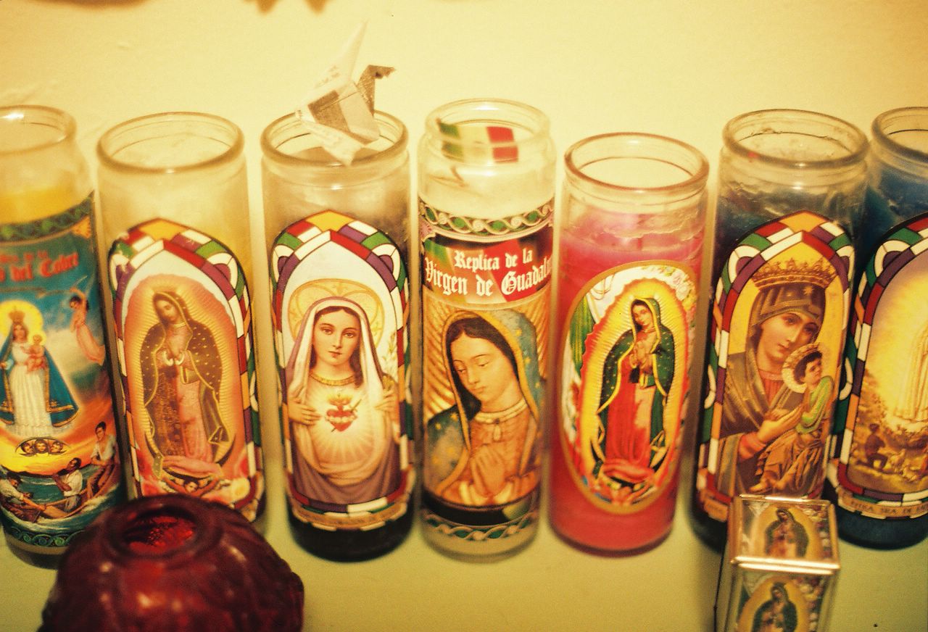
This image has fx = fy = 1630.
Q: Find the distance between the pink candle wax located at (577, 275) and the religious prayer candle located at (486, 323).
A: Approx. 4.5 centimetres
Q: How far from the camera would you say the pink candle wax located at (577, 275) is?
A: Approx. 71.4 centimetres
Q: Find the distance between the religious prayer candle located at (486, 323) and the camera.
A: Approx. 71.0 centimetres
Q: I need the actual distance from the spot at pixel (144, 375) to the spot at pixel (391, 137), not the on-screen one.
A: Approx. 14.9 centimetres
